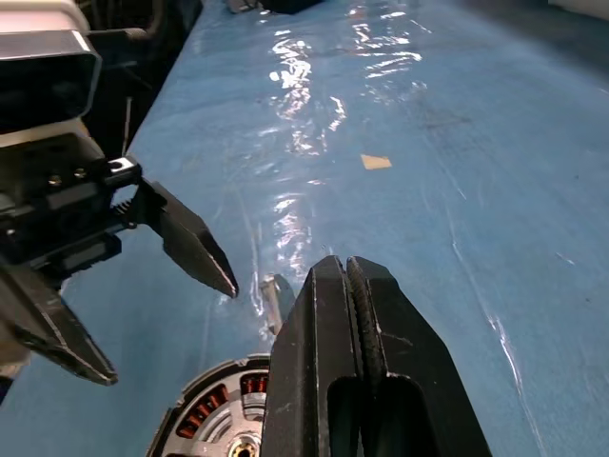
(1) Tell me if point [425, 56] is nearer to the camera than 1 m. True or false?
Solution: True
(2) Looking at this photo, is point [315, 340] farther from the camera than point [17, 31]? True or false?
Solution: False
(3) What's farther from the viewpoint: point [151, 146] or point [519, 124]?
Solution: Point [151, 146]
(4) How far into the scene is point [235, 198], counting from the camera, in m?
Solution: 0.363 m
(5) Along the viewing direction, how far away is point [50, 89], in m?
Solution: 0.137 m
